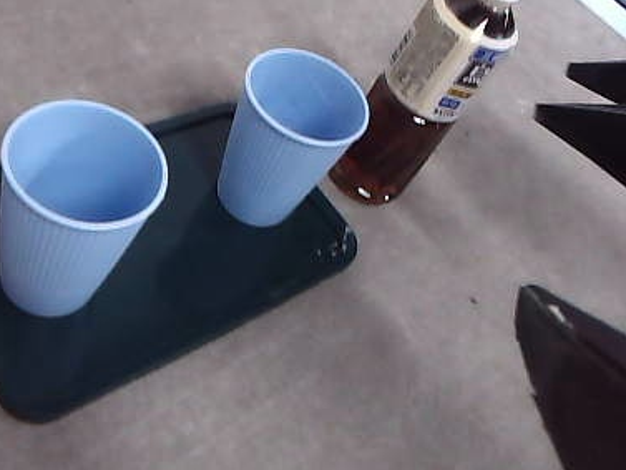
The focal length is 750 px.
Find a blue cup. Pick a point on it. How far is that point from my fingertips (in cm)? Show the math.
Where the fingertips would meet: at (247, 312), depth ≈ 12.3 cm
Blue cup: at (83, 166), depth ≈ 42.6 cm
Ahead = object depth - fingertip depth = 42.6 - 12.3 = 30.3 cm
Right of the fingertips ≈ -9.0 cm
Down from the fingertips ≈ -0.9 cm
Total distance = √(ahead² + right² + down²) = √(30.3² + (-9.0)² + (-0.9)²) = 31.6 cm
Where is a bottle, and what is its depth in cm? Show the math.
Position in the image: (464, 29)
Edges: (397, 49), (466, 102)
Span in the image = √((466 - 397)² + (102 - 49)²) = 87 px
True span ≈ 5.7 cm
Depth = focal length × true span / span in the image = 750 × 5.7 / 87 = 49.1 cm
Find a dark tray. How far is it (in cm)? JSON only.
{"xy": [198, 271], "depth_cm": 49.2}
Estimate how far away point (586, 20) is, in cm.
94.3
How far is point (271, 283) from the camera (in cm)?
50.6
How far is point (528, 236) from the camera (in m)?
0.633
